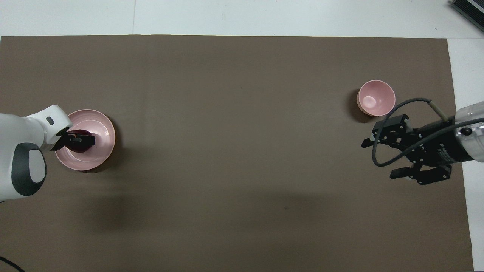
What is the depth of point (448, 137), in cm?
39.7
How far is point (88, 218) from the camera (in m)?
0.823
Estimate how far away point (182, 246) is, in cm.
82.5
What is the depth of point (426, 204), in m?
0.856
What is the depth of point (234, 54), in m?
0.925
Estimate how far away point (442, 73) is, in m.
0.922
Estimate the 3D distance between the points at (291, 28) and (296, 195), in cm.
59.4
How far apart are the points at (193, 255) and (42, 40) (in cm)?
92.1
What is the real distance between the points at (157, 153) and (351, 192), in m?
0.658
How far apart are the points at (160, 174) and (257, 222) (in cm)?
35.8
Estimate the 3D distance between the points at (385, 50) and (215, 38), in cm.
61.2
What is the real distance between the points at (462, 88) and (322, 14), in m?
0.556
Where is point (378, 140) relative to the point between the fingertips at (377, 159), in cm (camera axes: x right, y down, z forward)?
-2.4, -4.1, -5.1
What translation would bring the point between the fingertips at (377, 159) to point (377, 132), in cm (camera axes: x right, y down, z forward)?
-3.3, -5.7, -6.3
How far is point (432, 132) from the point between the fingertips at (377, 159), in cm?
14.1
